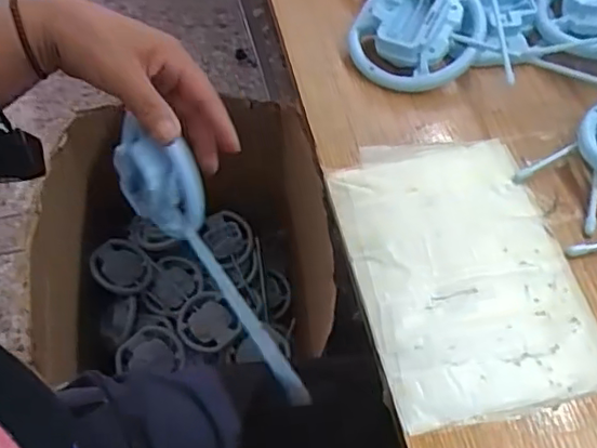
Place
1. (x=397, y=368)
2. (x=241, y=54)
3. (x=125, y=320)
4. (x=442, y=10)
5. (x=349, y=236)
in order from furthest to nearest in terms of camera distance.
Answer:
(x=241, y=54), (x=125, y=320), (x=442, y=10), (x=349, y=236), (x=397, y=368)

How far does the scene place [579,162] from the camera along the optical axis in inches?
18.91

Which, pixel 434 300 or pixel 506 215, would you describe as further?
pixel 506 215

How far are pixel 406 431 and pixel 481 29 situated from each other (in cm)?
33.7

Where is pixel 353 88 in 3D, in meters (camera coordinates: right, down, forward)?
(0.045, -0.111, 0.532)

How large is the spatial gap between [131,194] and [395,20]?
25.7cm

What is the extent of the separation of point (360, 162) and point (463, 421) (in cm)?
19.6

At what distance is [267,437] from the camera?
56.9 cm

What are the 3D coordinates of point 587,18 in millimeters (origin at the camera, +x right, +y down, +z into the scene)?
(230, -163, 517)

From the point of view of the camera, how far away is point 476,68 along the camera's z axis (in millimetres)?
538

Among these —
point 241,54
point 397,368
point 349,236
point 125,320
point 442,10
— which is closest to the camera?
point 397,368

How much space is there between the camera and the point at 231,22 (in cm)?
205.9

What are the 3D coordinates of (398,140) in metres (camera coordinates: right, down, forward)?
(0.077, -0.064, 0.497)

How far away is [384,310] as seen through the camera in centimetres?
40.0

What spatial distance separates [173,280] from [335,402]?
0.645 metres

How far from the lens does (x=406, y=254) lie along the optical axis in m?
0.423

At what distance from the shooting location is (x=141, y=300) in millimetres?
1136

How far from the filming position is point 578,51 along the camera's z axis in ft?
1.638

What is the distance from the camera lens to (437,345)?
1.262 feet

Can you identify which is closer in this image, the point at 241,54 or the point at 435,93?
the point at 435,93

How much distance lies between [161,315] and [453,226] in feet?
2.586

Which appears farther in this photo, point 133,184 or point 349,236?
point 133,184

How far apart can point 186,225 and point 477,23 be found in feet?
0.943
